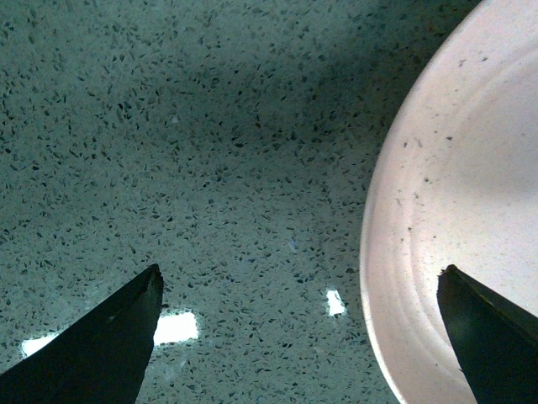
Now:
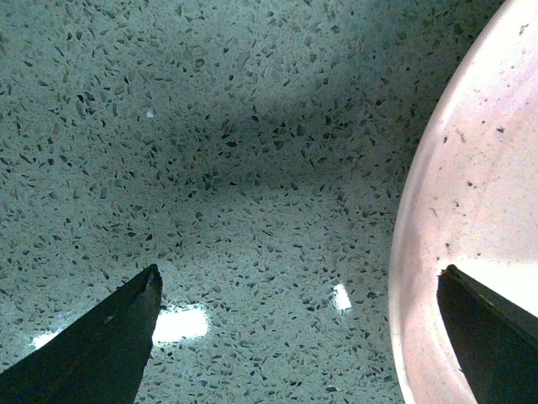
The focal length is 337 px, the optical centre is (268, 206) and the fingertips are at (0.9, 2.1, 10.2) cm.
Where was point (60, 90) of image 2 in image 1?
[104, 99]
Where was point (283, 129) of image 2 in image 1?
[280, 134]
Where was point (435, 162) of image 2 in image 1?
[397, 162]
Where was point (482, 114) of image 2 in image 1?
[434, 126]
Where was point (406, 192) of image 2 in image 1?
[373, 182]
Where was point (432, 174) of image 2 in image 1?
[396, 171]
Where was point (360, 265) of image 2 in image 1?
[341, 245]
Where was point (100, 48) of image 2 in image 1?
[138, 68]
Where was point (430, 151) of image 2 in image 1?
[393, 152]
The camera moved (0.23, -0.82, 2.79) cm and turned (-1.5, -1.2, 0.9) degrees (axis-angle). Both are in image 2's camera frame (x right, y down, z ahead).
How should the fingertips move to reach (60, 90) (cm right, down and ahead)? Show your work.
Match in image 1: (104, 99)
Lens distortion: small
Without the rotation = (104, 99) rotated by (1.5, 1.2, -0.9) degrees = (110, 93)
Parallax in x = 110 - 60 = 50 px
Pixels from centre = 110 - 268 = -158 px
Depth = (focal length · move right - pixels from centre · move ahead) / parallax = (337 · 0.23 - (-158) · 2.79) / 50 = (77.51 - (-440.82)) / 50 = 518.33 / 50 = 10.4 cm
Right of the camera = (x - centre x) · depth / focal length = (60 - 268) · 10.4 / 337 = -6.4 cm
Down from the camera = (y - centre y) · depth / focal length = (90 - 206) · 10.4 / 337 = -3.6 cm
From the fingertips = (right, down, depth) - fingertips = (-6.4, -3.6, 10.4) - (0.9, 2.1, 10.2) = (-7.3, -5.7, 0.2) cm
Between the fingers? no
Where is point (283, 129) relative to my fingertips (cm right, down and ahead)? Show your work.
Match in image 1: (280, 134)
Lens distortion: small
Without the rotation = (280, 134) rotated by (1.5, 1.2, -0.9) degrees = (286, 124)
Parallax in y = 124 - 129 = -5 px, too small to triangulate
Depth by eye ≈ 10.8 cm
Right of the camera = (x - centre x) · depth / focal length = (283 - 268) · 10.8 / 337 = 0.5 cm
Down from the camera = (y - centre y) · depth / focal length = (129 - 206) · 10.8 / 337 = -2.5 cm
From the fingertips = (right, down, depth) - fingertips = (0.5, -2.5, 10.8) - (0.9, 2.1, 10.2) = (-0.4, -4.6, 0.6) cm
Between the fingers? no
